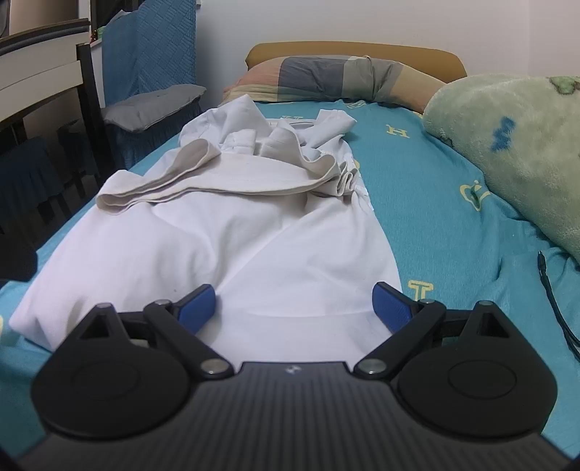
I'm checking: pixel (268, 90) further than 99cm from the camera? No
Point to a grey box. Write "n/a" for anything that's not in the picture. n/a
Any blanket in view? Yes
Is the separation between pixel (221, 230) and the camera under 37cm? Yes
